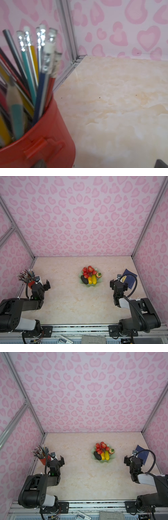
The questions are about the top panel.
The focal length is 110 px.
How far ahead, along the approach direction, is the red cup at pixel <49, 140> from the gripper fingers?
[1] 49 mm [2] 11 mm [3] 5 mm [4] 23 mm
4
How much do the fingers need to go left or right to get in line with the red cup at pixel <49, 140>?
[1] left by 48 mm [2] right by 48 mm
1
